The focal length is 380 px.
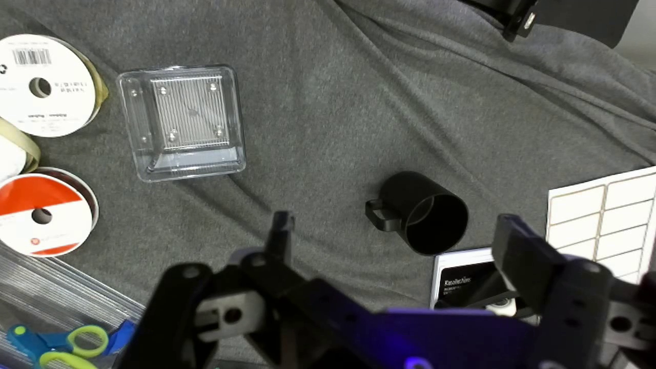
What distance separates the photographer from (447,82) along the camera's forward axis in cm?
50.0

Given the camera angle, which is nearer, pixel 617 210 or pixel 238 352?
pixel 238 352

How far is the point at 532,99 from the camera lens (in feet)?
1.764

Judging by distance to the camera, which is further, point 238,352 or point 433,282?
point 433,282

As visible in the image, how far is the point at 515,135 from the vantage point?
1.811 ft

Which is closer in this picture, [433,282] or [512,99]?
[512,99]

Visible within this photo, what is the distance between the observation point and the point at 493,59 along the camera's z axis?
0.501m

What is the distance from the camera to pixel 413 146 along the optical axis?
523mm

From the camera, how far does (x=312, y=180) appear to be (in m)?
0.507

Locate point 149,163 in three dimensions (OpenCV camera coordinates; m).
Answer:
(-0.211, -0.027, 0.448)

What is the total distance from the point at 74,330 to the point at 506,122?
2.164 ft

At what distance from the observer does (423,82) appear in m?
0.493

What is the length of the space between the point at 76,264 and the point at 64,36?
10.62 inches

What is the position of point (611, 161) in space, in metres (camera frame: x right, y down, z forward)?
(0.461, -0.041, 0.610)

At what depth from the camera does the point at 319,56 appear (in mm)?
453

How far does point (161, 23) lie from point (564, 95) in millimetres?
541

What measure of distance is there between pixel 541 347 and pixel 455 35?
47.6 cm

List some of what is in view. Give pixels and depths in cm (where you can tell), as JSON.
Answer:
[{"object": "see-through box", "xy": [192, 118]}, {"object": "grey-draped table", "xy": [318, 102], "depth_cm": 47.2}, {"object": "black mug", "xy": [410, 198], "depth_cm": 46.6}]
